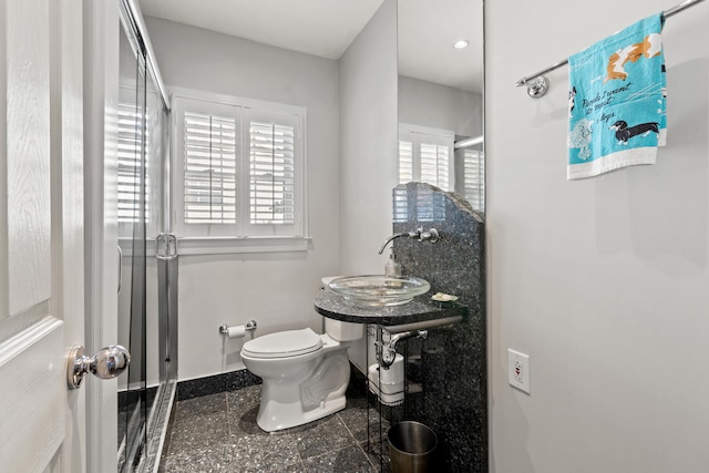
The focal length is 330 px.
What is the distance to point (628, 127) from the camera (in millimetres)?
760

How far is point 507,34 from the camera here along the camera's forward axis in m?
1.17

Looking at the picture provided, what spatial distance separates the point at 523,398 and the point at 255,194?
81.7 inches

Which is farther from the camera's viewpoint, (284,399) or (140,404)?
(284,399)

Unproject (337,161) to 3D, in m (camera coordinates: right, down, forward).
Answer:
(-0.14, -0.63, 2.70)

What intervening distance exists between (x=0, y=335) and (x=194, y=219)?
206 cm

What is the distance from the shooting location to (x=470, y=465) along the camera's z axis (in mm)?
1279

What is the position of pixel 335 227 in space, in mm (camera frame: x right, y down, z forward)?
(-161, -74, 2705)

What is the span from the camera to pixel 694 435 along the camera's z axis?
0.74 metres

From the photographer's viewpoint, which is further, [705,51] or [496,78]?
[496,78]

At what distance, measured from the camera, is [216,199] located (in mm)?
2348

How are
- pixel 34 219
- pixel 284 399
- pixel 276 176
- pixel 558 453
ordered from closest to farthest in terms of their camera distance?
1. pixel 34 219
2. pixel 558 453
3. pixel 284 399
4. pixel 276 176

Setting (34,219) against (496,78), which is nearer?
(34,219)

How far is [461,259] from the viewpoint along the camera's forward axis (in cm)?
133

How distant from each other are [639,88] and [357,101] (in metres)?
1.87

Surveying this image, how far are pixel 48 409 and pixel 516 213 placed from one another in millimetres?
1257

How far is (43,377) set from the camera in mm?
447

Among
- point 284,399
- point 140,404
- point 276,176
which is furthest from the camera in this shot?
point 276,176

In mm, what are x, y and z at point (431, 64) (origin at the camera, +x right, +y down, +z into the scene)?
(371, -827, 1566)

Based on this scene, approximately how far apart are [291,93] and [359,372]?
2166 millimetres

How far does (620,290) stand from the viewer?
868 millimetres

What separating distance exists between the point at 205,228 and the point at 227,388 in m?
1.16

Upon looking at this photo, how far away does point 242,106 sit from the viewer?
7.88ft
